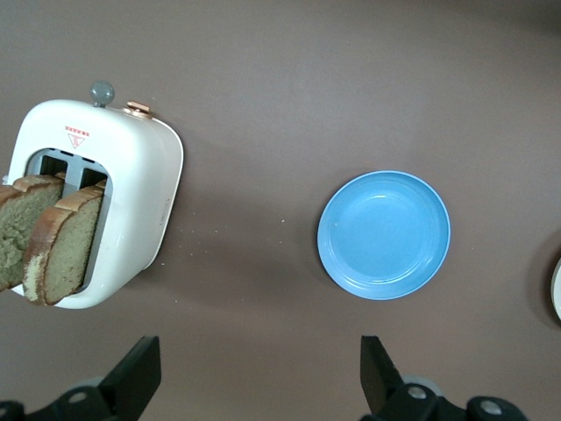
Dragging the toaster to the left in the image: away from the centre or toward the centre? away from the centre
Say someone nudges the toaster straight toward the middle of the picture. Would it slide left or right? right
